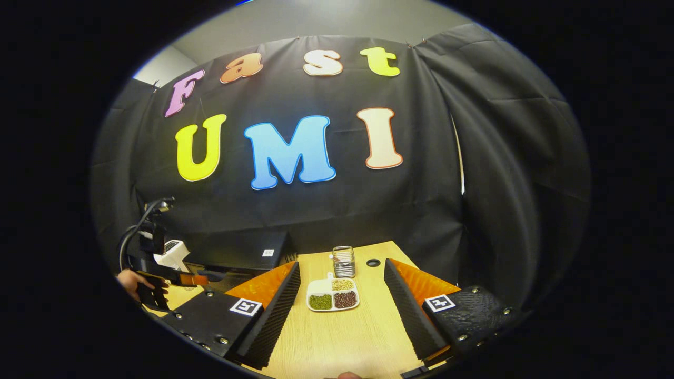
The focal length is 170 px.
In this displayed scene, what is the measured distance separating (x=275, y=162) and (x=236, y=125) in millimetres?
268

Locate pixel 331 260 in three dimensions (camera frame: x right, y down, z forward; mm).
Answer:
(-26, 318, 646)

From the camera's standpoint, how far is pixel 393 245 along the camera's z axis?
27.76 inches

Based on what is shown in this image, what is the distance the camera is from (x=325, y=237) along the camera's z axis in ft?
2.31

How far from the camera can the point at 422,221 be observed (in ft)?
2.37

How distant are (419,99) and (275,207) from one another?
2.850 feet

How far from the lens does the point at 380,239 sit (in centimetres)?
74.2

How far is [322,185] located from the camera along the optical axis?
66.4 cm

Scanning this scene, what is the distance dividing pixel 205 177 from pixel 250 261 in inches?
19.73

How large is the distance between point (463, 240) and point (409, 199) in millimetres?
408

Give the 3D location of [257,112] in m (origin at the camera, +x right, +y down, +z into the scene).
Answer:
(-0.336, -0.379, 0.570)

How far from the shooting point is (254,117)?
572 mm

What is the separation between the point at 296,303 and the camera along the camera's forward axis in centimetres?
40.3

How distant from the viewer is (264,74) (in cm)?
53.8

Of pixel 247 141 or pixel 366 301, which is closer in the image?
pixel 366 301

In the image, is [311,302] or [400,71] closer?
[311,302]

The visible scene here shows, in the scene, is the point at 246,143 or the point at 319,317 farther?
the point at 246,143
